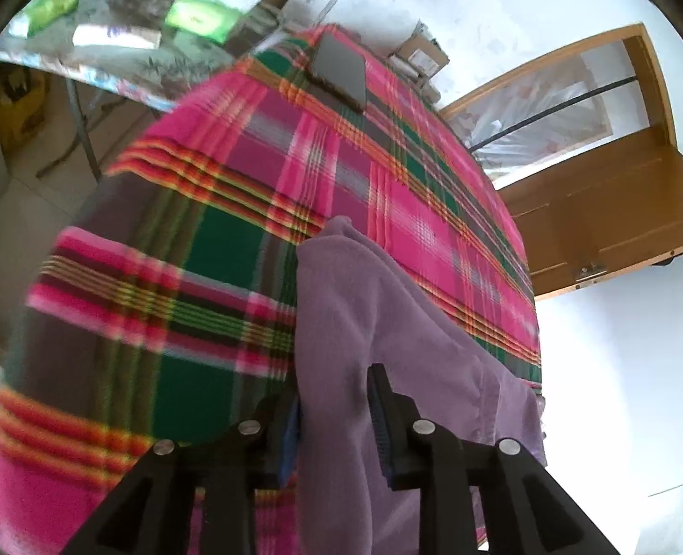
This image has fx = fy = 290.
1. What's the camera's distance to pixel 205,244?
A: 23 cm B: 4 cm C: 13 cm D: 8 cm
C
2. Pixel 317,492: less than 4.6 cm from camera?
A: No B: Yes
A
3. Please tell me whether pixel 494,157 or pixel 295,335 is farther from the camera.
A: pixel 295,335 B: pixel 494,157
B
4. Pixel 313,503 is how far from the camera?
A: 10 cm B: 14 cm C: 7 cm
A
